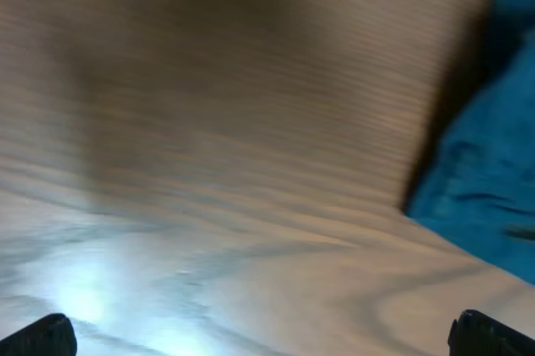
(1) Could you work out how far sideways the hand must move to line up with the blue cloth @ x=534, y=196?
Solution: Right 180 millimeters
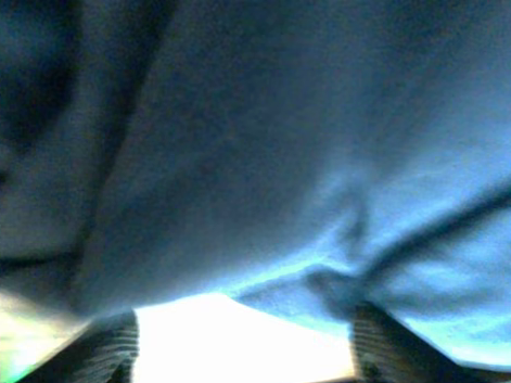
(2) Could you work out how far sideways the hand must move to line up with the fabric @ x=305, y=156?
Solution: Right 20 millimeters
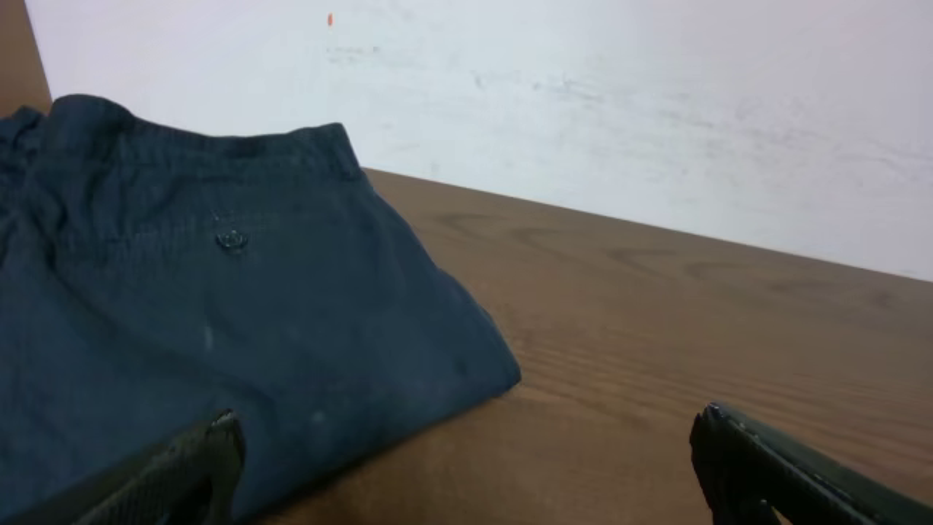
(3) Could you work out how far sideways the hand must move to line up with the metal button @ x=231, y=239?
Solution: Left 139 millimeters
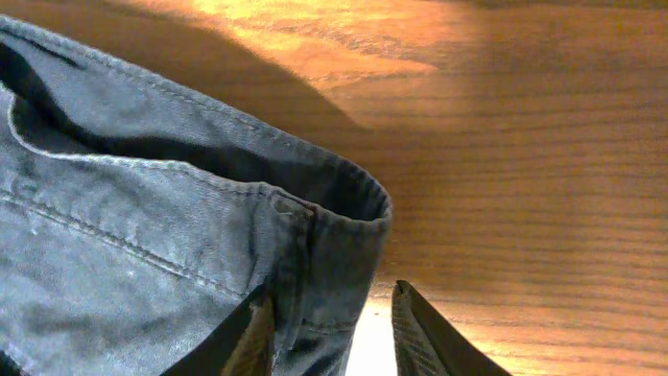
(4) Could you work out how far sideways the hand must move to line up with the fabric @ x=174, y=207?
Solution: Left 56 millimeters
